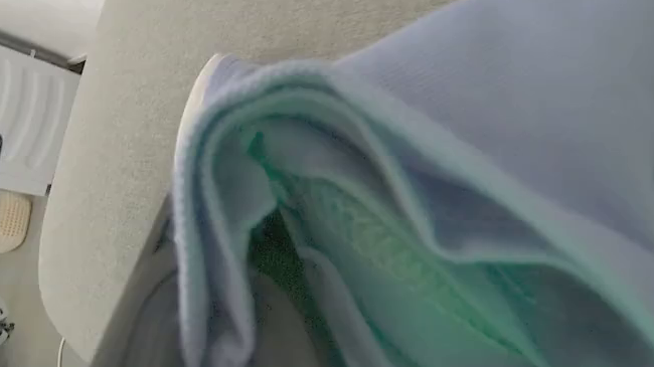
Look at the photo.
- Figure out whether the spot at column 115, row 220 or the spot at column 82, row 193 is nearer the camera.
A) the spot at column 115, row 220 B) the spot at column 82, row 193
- A)
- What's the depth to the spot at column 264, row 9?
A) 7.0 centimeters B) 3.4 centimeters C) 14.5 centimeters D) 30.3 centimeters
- D)
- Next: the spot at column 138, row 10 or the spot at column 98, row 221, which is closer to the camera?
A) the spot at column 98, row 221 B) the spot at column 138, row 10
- A)
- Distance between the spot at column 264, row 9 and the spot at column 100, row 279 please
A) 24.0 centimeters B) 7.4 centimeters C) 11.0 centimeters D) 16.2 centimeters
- A)
